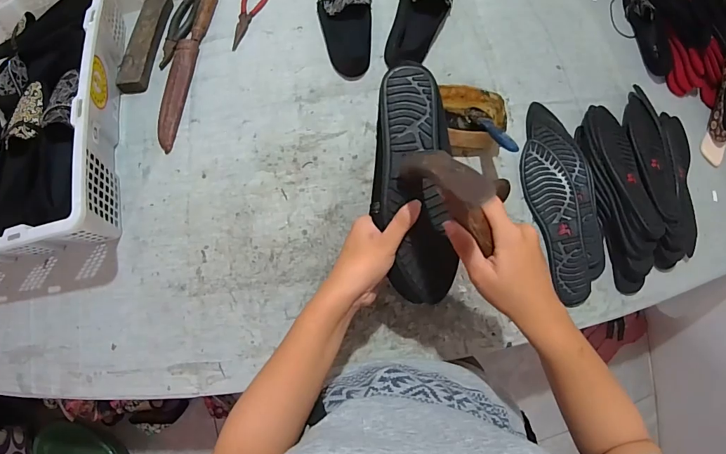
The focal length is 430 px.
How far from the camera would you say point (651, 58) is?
0.666 metres

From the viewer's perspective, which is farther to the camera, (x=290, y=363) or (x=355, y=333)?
(x=355, y=333)

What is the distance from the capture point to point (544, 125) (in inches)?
24.59

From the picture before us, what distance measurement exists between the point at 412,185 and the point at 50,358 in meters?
0.592

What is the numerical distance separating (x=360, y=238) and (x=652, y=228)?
0.437 meters

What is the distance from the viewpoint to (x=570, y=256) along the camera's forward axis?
1.858ft

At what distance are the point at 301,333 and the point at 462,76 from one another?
0.484m

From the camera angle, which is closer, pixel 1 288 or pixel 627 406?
pixel 627 406

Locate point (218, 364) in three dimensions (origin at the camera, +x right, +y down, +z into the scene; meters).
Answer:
(-0.193, 0.184, 0.533)

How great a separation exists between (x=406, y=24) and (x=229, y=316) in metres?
0.526

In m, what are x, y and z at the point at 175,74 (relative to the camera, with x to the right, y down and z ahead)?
(-0.301, -0.238, 0.614)

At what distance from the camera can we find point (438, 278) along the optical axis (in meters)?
0.432

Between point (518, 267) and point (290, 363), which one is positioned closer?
point (518, 267)

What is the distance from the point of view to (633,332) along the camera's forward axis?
4.062 feet

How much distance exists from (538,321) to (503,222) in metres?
0.089

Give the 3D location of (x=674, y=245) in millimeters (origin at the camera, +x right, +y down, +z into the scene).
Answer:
(484, 37, 547)

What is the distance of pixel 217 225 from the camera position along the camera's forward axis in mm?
582

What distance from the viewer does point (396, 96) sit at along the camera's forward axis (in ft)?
1.375

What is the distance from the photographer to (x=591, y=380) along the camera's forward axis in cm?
32.2

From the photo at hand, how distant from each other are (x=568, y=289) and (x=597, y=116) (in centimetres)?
28.6

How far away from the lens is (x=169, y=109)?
0.606m
